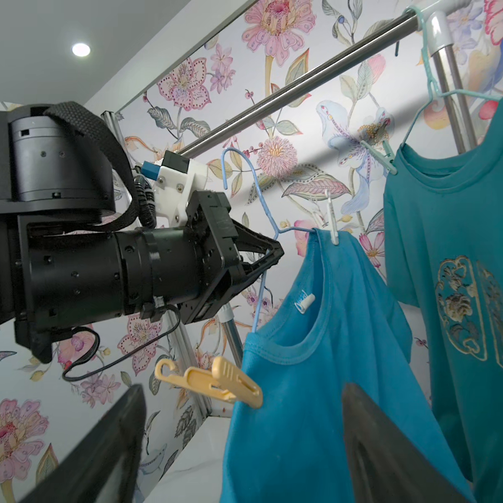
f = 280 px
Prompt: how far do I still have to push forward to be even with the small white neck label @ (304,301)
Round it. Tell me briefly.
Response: Approx. 7 inches.

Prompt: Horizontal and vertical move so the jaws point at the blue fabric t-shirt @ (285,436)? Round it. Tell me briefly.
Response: Just 1 inch right and 5 inches down.

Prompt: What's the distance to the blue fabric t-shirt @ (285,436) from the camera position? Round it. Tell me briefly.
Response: I'd estimate 8 inches.

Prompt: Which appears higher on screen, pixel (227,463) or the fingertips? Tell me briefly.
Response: The fingertips are higher in the picture.

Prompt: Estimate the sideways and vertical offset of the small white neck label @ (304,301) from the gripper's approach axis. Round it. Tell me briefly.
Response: Go 2 inches right and 4 inches down.

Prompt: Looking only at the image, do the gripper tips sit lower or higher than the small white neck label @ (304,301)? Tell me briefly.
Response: In the image, the gripper tips appear lower than the small white neck label @ (304,301).

